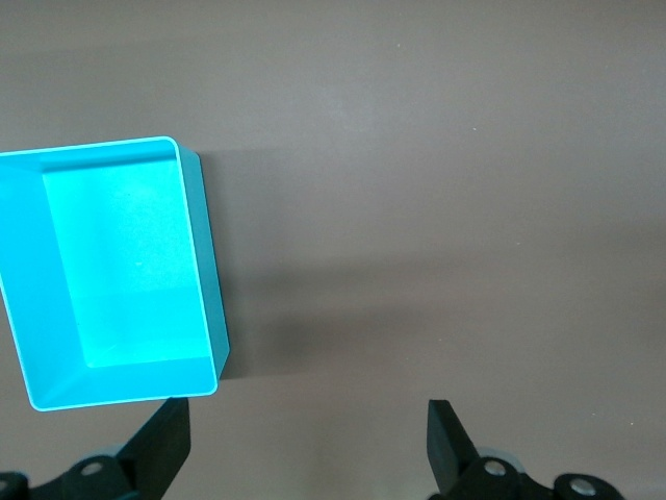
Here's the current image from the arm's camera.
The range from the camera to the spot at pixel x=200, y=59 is 0.53 m.
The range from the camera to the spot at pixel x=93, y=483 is 0.10 m.
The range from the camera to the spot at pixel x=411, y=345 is 0.61 m.
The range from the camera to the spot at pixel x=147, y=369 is 0.59 m.
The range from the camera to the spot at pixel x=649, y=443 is 0.65 m.
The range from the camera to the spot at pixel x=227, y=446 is 0.64 m.
